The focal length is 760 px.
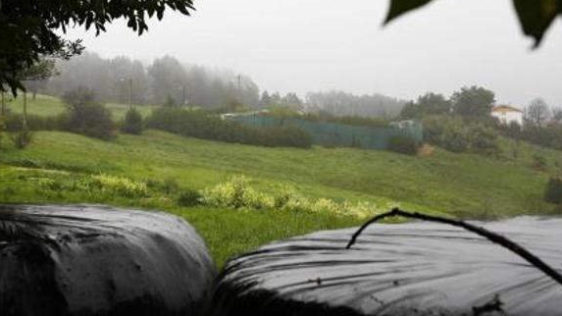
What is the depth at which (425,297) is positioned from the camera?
4.07 feet

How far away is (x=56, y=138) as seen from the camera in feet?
118

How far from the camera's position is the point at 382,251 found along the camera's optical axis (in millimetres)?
1645

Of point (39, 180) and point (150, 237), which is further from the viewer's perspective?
point (39, 180)

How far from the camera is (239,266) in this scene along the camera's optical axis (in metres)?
1.72

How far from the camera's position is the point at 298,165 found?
36763 mm

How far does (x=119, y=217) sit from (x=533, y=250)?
1327 millimetres

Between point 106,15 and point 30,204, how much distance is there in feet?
3.52

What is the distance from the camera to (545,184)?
113 ft

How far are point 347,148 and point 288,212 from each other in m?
21.0

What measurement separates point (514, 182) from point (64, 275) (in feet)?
117

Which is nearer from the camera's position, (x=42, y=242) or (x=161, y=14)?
(x=42, y=242)

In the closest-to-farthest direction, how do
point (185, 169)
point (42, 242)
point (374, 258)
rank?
point (374, 258) < point (42, 242) < point (185, 169)

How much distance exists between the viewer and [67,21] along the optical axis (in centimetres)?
356

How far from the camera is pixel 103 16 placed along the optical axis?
3.31 metres

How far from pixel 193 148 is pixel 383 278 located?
124 ft

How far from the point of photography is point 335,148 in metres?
40.1

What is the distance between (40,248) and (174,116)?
40164 mm

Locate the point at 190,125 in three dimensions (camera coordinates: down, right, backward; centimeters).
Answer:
(-178, -490, -4115)

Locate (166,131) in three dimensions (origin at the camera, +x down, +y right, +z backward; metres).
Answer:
(-1.47, -6.25, -41.32)

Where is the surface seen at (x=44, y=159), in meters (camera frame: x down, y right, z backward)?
(0.06, -9.63, -30.94)

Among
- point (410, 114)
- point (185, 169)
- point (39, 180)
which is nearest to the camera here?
point (39, 180)

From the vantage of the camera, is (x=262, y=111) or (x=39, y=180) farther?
(x=262, y=111)
